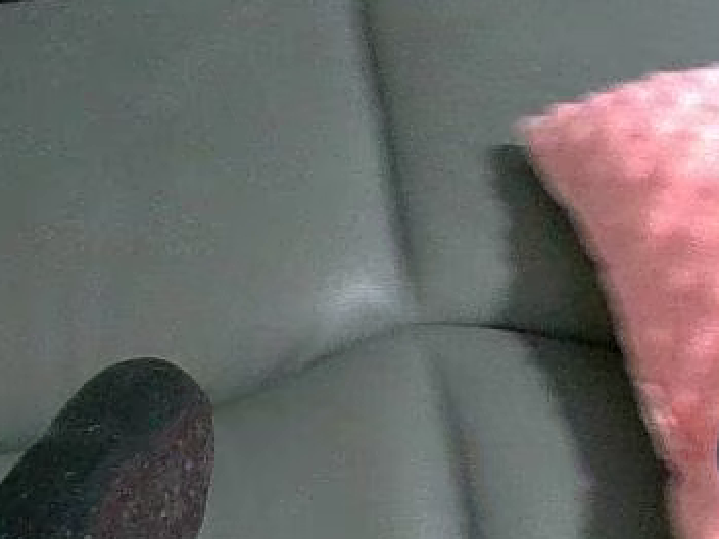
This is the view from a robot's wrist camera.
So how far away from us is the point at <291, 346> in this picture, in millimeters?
372 millimeters
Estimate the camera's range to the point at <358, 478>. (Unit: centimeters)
32.5 centimeters
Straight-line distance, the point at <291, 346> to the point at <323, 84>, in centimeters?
16.7 centimeters
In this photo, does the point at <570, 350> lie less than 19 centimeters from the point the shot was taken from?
No
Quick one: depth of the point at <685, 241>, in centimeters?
29.2 centimeters
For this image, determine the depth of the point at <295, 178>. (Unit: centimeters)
42.2 centimeters
